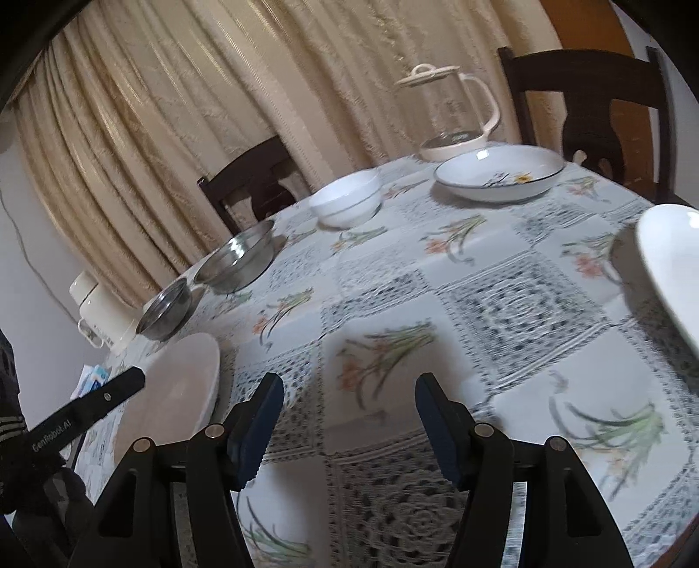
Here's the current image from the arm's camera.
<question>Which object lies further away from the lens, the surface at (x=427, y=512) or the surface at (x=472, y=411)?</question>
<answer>the surface at (x=472, y=411)</answer>
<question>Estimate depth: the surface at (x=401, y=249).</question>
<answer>approximately 27.4 cm</answer>
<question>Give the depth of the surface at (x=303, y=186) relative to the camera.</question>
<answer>approximately 85.4 cm</answer>
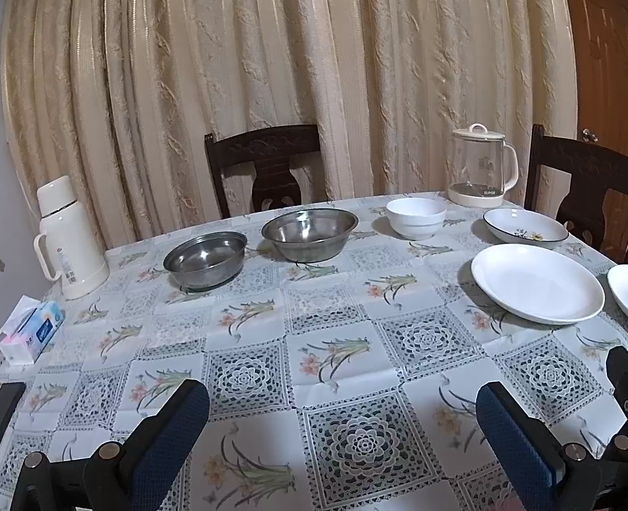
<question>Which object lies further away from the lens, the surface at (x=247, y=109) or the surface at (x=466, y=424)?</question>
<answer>the surface at (x=247, y=109)</answer>
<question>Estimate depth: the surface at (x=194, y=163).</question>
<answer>approximately 96.6 cm</answer>
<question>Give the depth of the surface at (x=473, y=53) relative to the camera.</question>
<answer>approximately 87.6 cm</answer>
